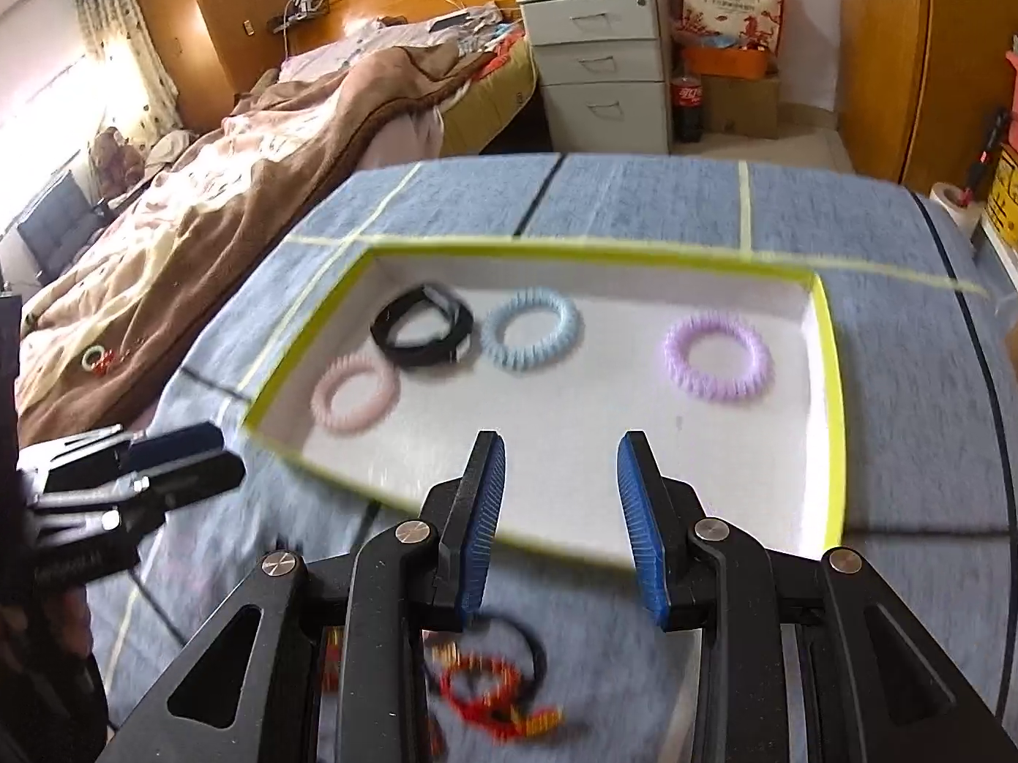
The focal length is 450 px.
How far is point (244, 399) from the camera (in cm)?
25.1
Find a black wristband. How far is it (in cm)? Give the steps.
Position in the image: (436, 352)
Opposite edges: (388, 359), (461, 301)
Apparent span = √((461 − 388)² + (359 − 301)²) = 93 px
Physical span ≈ 5.2 cm
Distance = focal length × physical span / apparent span = 450 × 5.2 / 93 = 25.2 cm
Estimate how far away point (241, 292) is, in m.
0.34
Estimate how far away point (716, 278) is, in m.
0.22
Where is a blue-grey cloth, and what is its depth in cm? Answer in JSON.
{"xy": [928, 470], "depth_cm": 14.9}
